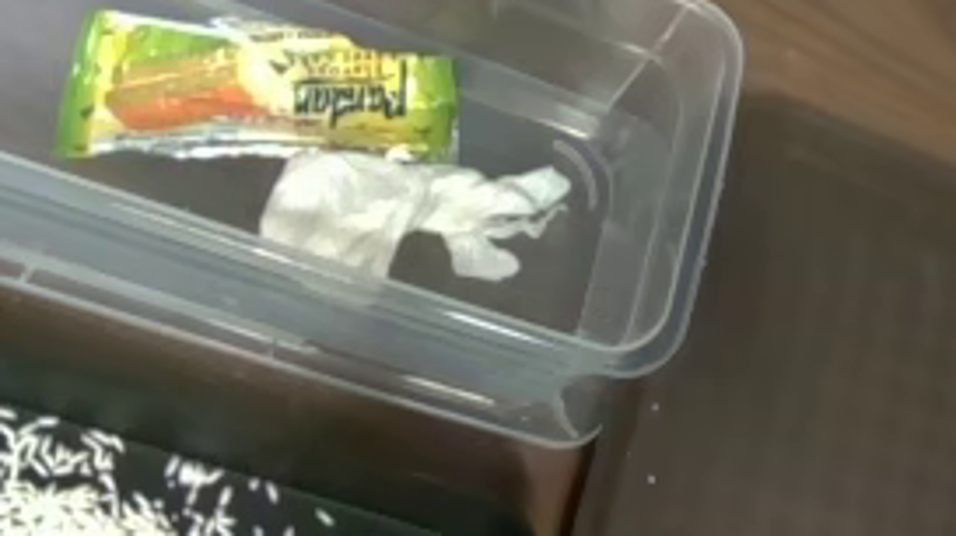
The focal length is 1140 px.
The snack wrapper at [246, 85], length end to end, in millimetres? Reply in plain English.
In real life, the snack wrapper at [246, 85] is about 134 millimetres long.
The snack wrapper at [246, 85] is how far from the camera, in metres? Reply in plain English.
The snack wrapper at [246, 85] lies at roughly 0.410 metres from the camera.
